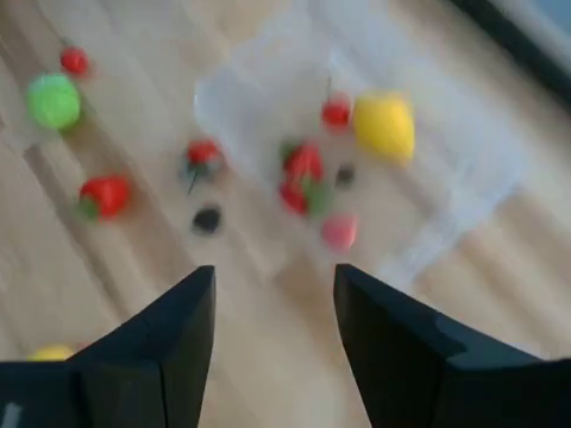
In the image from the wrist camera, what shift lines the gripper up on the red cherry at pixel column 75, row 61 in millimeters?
left: 176 / up: 66
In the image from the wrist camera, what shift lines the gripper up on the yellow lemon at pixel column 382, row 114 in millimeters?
right: 99 / up: 24
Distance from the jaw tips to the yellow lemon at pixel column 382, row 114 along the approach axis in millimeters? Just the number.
214
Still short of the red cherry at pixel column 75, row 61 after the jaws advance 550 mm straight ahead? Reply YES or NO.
NO
